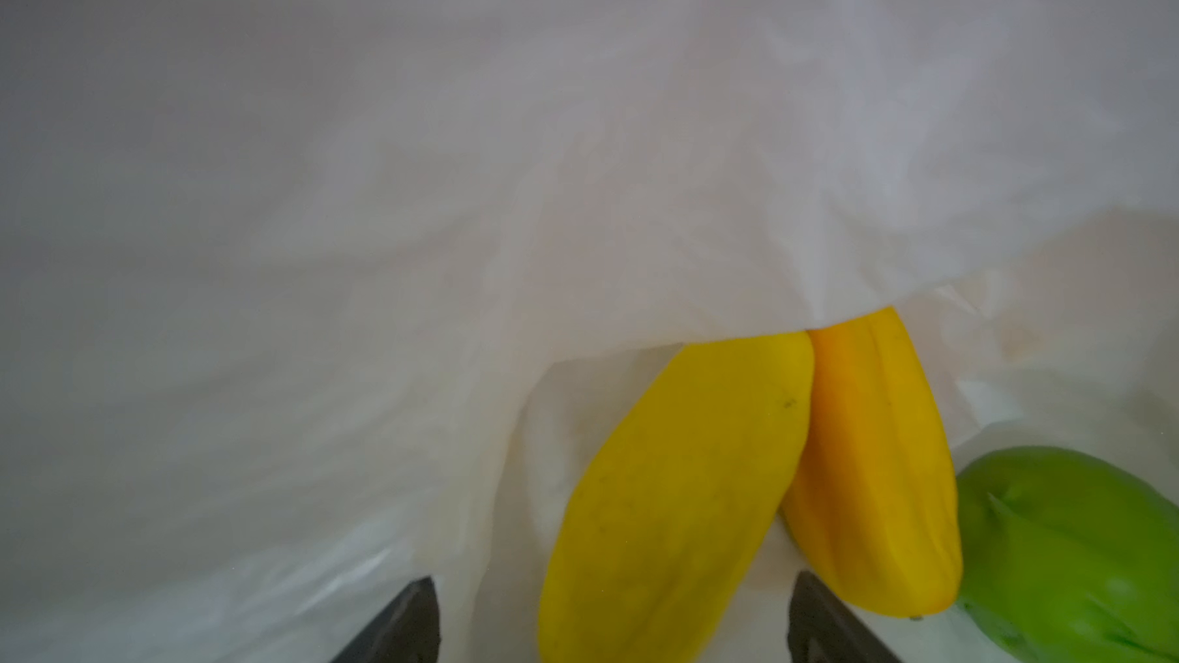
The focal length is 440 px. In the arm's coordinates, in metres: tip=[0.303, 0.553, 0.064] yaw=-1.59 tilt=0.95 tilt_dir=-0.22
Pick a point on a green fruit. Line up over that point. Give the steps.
Green fruit: at (1097, 587)
Going straight down, the gripper lands at: (583, 595)
Offset right in the image ≈ 0.141 m
Offset up in the image ≈ 0.001 m
Image right, in the arm's axes = (cos(yaw), sin(yaw)) = (cos(-1.59), sin(-1.59)) = (-0.019, -1.000)
Image up, in the arm's axes = (-sin(yaw), cos(yaw)) = (1.000, -0.019)
Move = offset right · image right + offset up · image up = 0.141 · (-0.019, -1.000) + 0.001 · (1.000, -0.019) = (-0.002, -0.141) m
Target = tip + move = (0.303, 0.553) + (-0.002, -0.141) = (0.301, 0.412) m
Length of the move = √((-0.002)² + (-0.141)²) = 0.141 m
Lined up already (within 0.02 m)? 0.141 ≥ 0.02, so no
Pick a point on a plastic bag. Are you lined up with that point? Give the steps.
Plastic bag: at (380, 173)
Going straight down, the gripper lands at: (583, 595)
Offset right in the image ≈ -0.083 m
Offset up in the image ≈ 0.142 m
Image right, in the arm's axes = (cos(yaw), sin(yaw)) = (cos(-1.59), sin(-1.59)) = (-0.019, -1.000)
Image up, in the arm's axes = (-sin(yaw), cos(yaw)) = (1.000, -0.019)
Move = offset right · image right + offset up · image up = -0.083 · (-0.019, -1.000) + 0.142 · (1.000, -0.019) = (0.144, 0.080) m
Target = tip + move = (0.303, 0.553) + (0.144, 0.080) = (0.447, 0.633) m
Length of the move = √(0.144² + 0.080²) = 0.165 m
Lined up (within 0.02 m)? 0.165 ≥ 0.02, so no
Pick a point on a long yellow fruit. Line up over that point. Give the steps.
Long yellow fruit: at (671, 510)
Going straight down, the gripper lands at: (583, 595)
Offset right in the image ≈ 0.023 m
Offset up in the image ≈ 0.019 m
Image right, in the arm's axes = (cos(yaw), sin(yaw)) = (cos(-1.59), sin(-1.59)) = (-0.019, -1.000)
Image up, in the arm's axes = (-sin(yaw), cos(yaw)) = (1.000, -0.019)
Move = offset right · image right + offset up · image up = 0.023 · (-0.019, -1.000) + 0.019 · (1.000, -0.019) = (0.019, -0.023) m
Target = tip + move = (0.303, 0.553) + (0.019, -0.023) = (0.322, 0.530) m
Length of the move = √(0.019² + (-0.023)²) = 0.030 m
Lined up already (within 0.02 m)? 0.030 ≥ 0.02, so no
